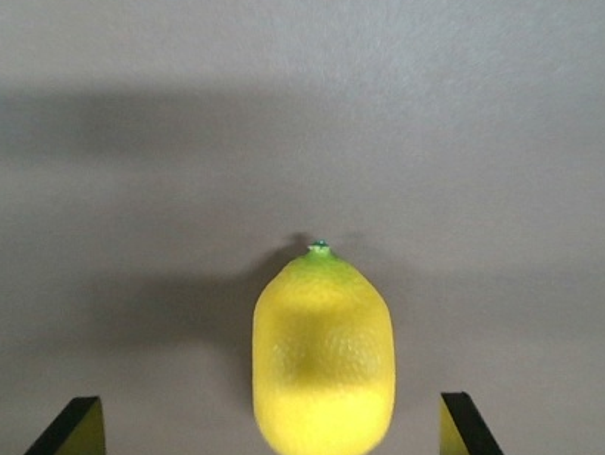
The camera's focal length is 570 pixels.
Taking depth into account, the spot at column 580, row 389 and the yellow lemon @ column 323, row 356 are 6.0 inches apart.
In this photo, of the yellow lemon @ column 323, row 356 and the spot at column 143, row 176, the more distant one is the spot at column 143, row 176.
The distance from the camera to the spot at column 580, row 389 is 11.0 inches.
Measured from the camera, the spot at column 338, row 135 is 9.6 inches away.
Taking depth into account, the spot at column 351, row 93 and the spot at column 19, row 225 are 6.1 inches apart.
The distance from the spot at column 356, row 375 to the spot at column 338, row 135 is 3.9 inches.
The actual distance between the spot at column 143, row 176 and the spot at column 256, row 107 is close to 2.2 inches.
